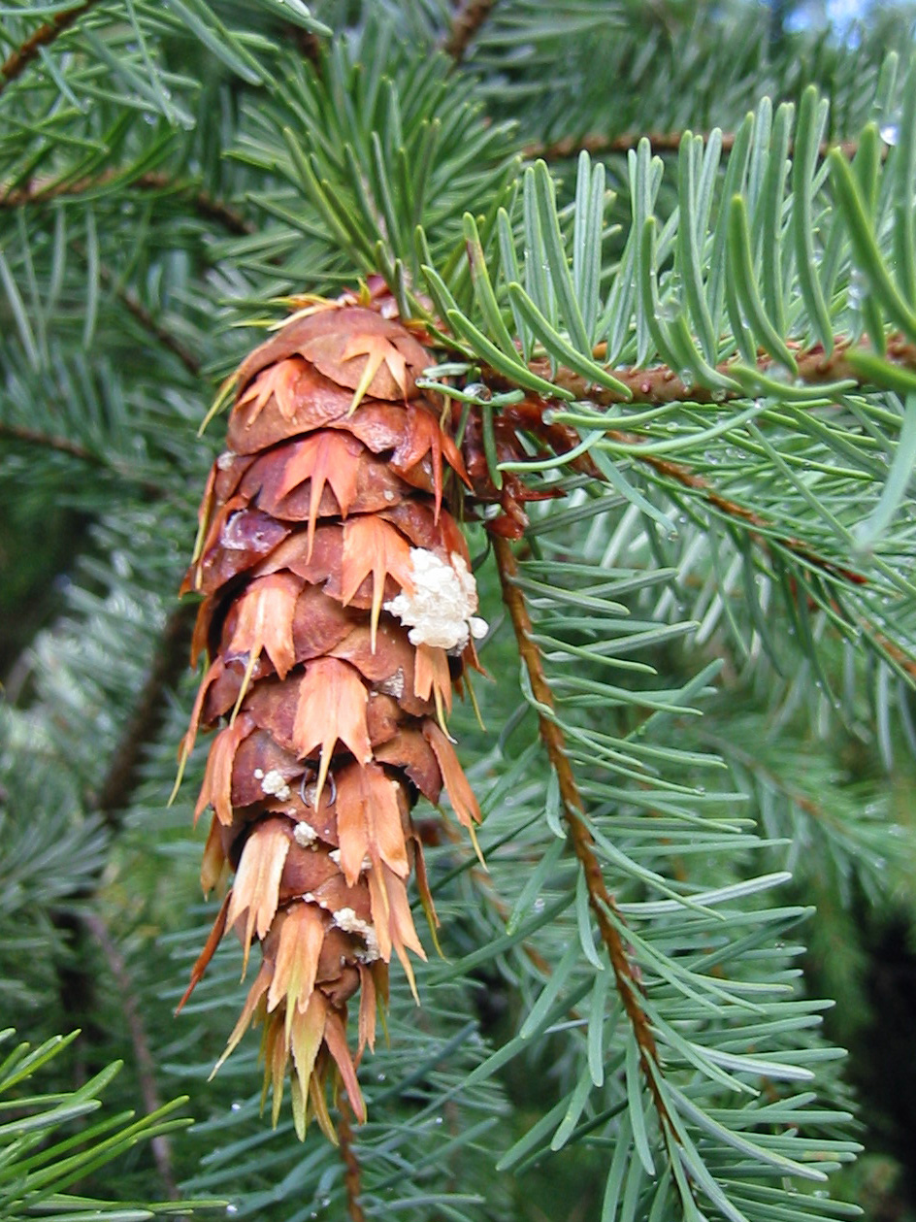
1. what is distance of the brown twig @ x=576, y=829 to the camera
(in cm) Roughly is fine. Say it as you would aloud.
Sixteen centimetres
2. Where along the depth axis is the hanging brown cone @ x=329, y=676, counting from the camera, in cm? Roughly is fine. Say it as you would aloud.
Fifteen centimetres
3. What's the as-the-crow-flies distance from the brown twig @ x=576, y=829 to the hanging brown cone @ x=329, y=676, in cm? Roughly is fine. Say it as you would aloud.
Three centimetres
